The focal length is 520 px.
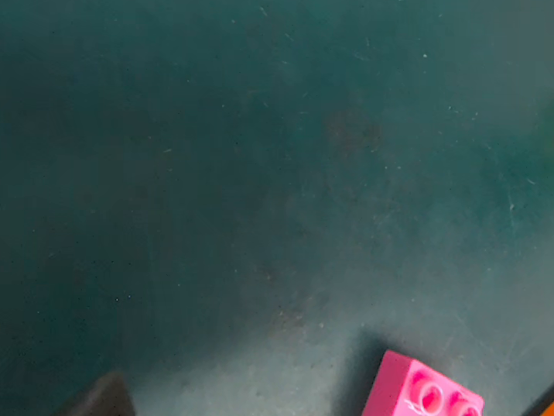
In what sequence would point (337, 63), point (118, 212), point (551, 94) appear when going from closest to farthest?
point (118, 212) → point (337, 63) → point (551, 94)

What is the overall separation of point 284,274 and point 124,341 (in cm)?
4.7

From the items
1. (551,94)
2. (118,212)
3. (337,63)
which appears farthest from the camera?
(551,94)

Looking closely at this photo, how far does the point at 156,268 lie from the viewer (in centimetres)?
16.5

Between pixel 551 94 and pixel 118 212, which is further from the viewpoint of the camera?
pixel 551 94

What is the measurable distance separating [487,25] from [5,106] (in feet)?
0.575

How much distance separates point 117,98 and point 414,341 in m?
0.122

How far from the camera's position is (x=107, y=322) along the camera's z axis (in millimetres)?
162

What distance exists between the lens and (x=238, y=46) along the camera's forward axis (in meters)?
0.175

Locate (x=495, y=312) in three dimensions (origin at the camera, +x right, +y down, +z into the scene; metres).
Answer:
(0.084, 0.038, 0.195)

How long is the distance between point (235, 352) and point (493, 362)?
0.096m

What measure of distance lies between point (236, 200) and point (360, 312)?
0.055 m

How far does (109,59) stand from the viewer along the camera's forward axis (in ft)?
0.541

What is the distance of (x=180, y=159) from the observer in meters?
0.169

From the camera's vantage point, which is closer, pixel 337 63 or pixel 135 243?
pixel 135 243

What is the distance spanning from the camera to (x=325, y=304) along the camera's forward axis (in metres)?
0.178

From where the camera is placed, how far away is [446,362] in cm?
18.8

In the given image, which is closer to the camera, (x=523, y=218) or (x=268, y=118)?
(x=268, y=118)

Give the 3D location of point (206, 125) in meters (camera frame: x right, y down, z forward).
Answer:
(-0.021, -0.025, 0.171)

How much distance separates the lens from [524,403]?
7.70 inches

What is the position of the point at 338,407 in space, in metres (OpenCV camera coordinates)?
(0.021, 0.058, 0.177)

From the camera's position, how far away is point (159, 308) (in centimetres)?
16.5
